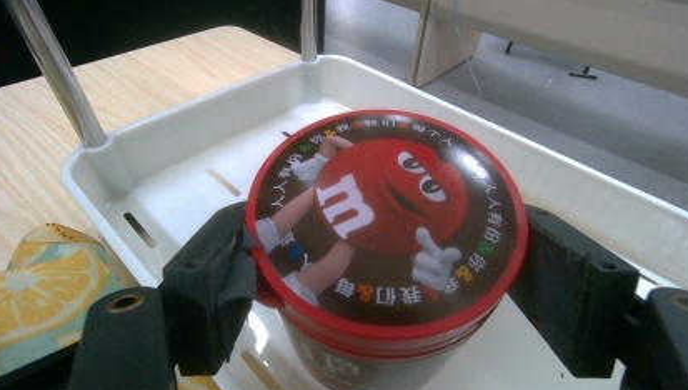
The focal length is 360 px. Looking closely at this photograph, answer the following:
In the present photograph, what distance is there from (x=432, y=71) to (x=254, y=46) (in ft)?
4.27

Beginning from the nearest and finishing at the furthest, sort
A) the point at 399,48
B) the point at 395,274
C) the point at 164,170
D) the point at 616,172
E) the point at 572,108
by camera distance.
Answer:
1. the point at 395,274
2. the point at 164,170
3. the point at 616,172
4. the point at 572,108
5. the point at 399,48

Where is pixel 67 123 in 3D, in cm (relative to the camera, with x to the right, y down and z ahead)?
(-25.8, -6.6, 33.6)

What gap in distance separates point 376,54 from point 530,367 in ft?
6.11

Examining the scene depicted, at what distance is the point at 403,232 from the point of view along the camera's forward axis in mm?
80

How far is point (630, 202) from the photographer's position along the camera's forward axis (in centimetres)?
19.2

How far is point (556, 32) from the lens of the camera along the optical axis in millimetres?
1157

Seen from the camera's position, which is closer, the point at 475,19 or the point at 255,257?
the point at 255,257

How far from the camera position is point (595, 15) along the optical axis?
1067 mm

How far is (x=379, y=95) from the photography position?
0.27 metres

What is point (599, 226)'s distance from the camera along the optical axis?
0.21 m

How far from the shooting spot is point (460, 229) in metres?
0.08

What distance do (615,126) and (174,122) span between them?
5.744 feet

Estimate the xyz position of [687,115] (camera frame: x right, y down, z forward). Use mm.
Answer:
(1468, -339, 1540)

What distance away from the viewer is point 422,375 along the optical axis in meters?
0.09

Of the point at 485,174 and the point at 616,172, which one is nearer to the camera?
the point at 485,174

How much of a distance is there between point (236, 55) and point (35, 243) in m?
0.34
